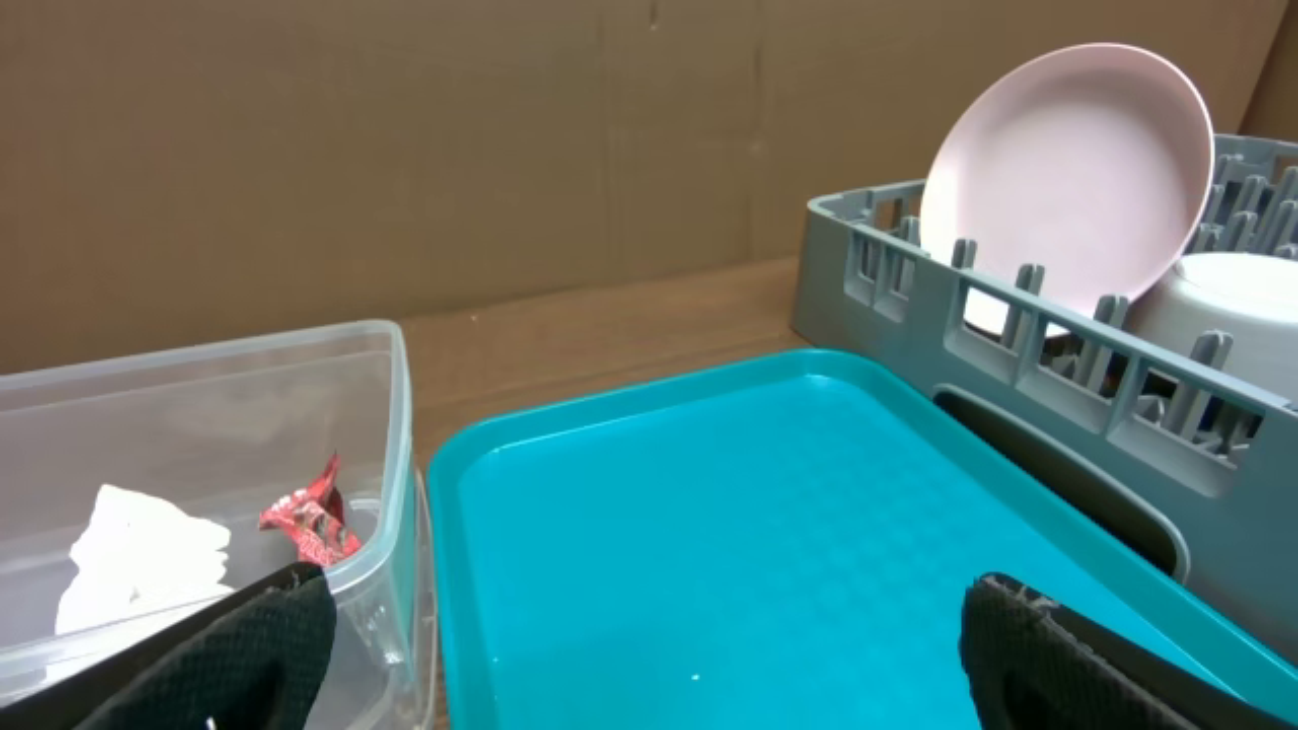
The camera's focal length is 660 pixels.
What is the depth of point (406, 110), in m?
0.514
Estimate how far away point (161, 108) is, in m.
0.467
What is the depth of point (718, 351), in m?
0.510
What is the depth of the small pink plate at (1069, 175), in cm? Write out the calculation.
Actual size ≈ 16.7 cm
Edges: (959, 124), (1202, 214)
Apparent size = √((1202 − 959)² + (214 − 124)²) = 259 px
Distance from the camera = focal length × actual size / apparent size = 660 × 16.7 / 259 = 42.6 cm
